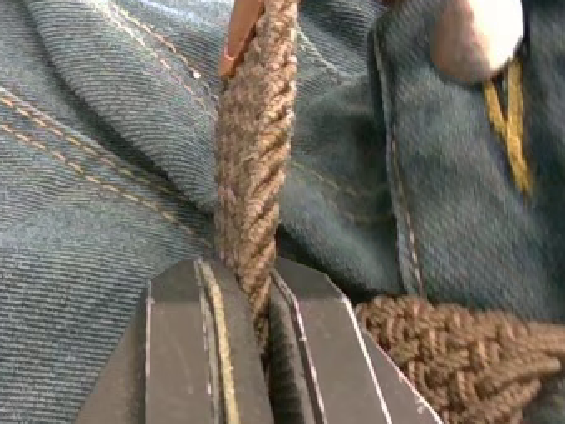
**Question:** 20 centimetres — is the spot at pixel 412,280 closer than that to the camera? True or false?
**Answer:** true

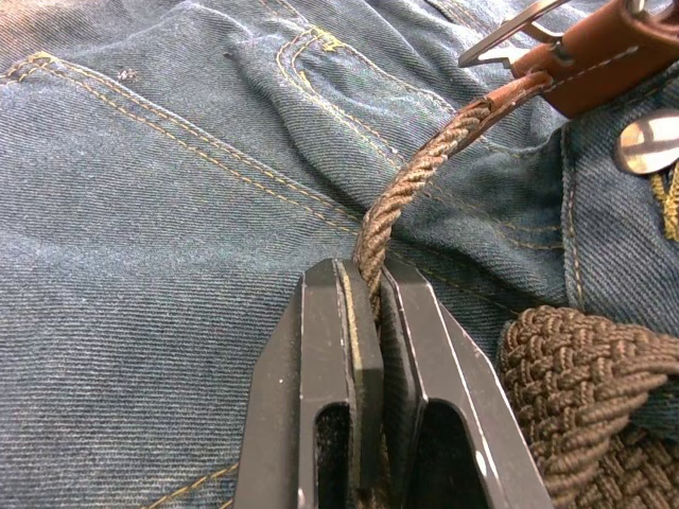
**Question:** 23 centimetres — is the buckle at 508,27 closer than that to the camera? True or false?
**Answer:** true

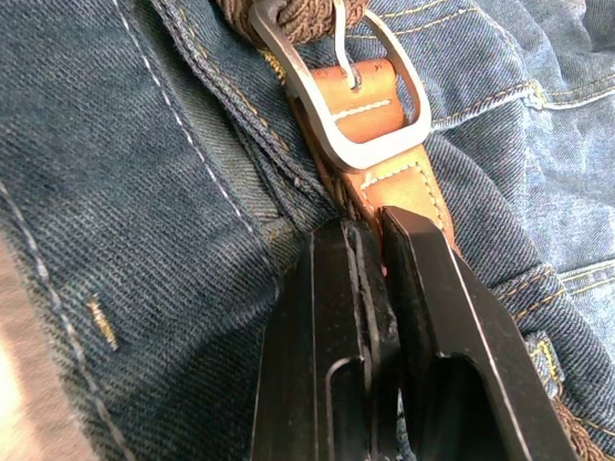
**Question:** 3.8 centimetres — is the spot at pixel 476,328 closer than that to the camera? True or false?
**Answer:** false

